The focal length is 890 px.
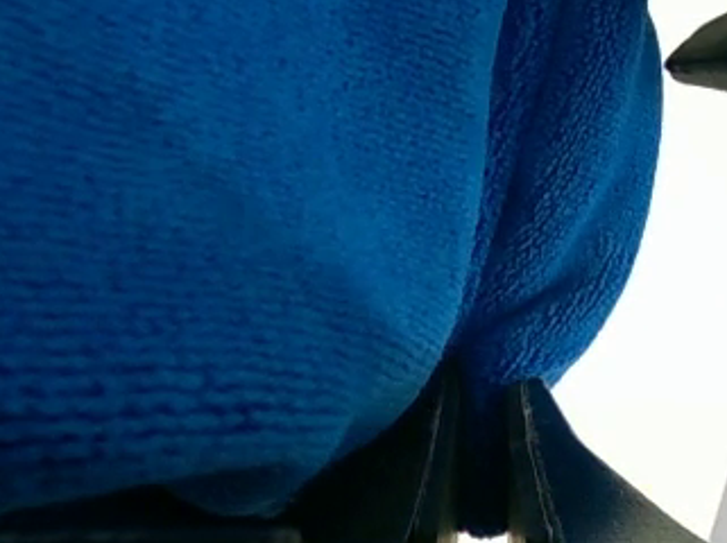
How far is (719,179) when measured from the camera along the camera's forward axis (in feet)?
1.21

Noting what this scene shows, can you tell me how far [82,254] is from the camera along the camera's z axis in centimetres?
6.4

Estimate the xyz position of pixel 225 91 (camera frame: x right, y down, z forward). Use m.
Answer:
(-0.012, -0.016, 0.080)

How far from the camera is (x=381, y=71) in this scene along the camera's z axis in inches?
3.91

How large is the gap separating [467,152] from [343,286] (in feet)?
0.11

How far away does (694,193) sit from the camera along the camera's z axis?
0.34 meters

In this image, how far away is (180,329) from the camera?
0.225 feet

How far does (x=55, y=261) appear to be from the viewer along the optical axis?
0.06 metres

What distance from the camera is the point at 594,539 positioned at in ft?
0.25

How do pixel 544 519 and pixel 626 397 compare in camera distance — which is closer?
pixel 544 519

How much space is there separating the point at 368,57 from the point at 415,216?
0.73 inches

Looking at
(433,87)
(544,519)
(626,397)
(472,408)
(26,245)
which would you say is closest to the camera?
(26,245)

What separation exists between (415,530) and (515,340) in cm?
6.2

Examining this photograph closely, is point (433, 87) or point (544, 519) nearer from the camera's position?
point (544, 519)

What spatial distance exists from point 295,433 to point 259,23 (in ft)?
0.12

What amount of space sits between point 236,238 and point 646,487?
1.101 feet

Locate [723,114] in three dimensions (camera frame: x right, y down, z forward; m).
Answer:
(0.148, -0.065, 0.350)

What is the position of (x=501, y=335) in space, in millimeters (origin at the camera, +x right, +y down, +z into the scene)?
(21, 10, 137)

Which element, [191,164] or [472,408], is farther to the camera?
[472,408]

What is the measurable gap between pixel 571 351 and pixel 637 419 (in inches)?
8.16

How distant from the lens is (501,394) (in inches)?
5.38

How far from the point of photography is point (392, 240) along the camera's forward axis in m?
0.10

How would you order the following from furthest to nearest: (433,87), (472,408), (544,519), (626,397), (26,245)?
(626,397)
(472,408)
(433,87)
(544,519)
(26,245)
